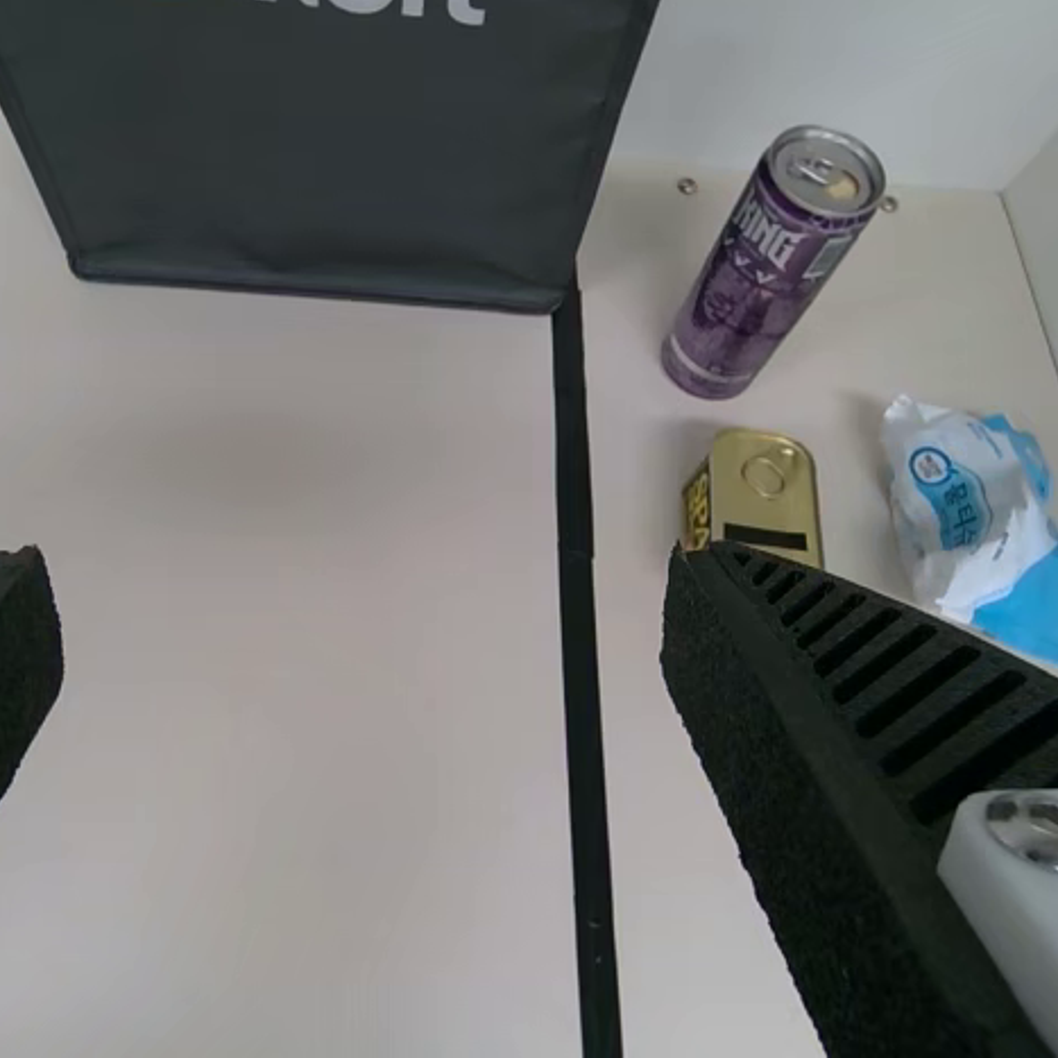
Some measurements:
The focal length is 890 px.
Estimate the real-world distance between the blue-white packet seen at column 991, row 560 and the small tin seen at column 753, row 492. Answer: Just about 114 mm.
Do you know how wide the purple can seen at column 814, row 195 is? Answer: 53 mm or so.
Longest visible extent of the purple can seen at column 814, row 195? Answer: I make the purple can seen at column 814, row 195 about 154 mm.
